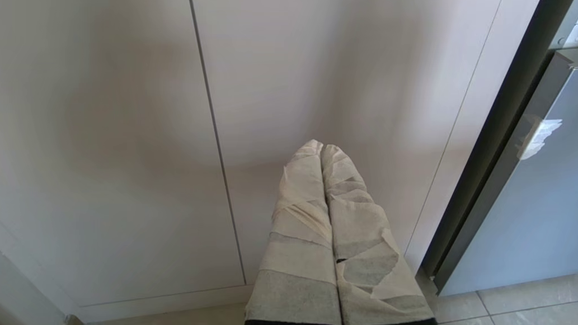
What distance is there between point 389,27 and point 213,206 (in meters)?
0.474

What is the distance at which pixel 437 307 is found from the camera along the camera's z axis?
1075mm

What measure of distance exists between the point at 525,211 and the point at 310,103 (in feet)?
1.879

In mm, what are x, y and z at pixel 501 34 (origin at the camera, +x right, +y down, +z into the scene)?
(340, -205, 597)

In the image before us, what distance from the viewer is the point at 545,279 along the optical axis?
1137 mm

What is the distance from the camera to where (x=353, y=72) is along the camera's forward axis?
23.64 inches

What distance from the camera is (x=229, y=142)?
2.164 feet

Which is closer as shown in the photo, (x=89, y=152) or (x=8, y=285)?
(x=89, y=152)

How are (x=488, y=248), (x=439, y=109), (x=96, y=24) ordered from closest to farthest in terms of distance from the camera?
(x=96, y=24)
(x=439, y=109)
(x=488, y=248)

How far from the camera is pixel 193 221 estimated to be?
78.7cm

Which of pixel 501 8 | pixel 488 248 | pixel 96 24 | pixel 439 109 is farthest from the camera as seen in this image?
pixel 488 248

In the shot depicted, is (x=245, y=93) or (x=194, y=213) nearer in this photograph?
(x=245, y=93)

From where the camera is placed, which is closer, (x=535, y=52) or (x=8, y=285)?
(x=535, y=52)

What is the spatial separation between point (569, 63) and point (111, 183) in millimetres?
795

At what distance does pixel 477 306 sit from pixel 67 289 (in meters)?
1.127

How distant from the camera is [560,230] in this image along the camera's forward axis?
904 millimetres

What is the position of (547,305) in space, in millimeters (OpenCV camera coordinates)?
(774, 428, 1082)

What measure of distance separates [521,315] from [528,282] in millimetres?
124

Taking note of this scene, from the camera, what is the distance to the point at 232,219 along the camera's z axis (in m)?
0.805

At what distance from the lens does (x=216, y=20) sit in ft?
1.669

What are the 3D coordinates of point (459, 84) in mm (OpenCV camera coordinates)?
(299, -138, 651)

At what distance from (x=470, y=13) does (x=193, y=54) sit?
419 mm

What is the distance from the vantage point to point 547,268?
1.054m
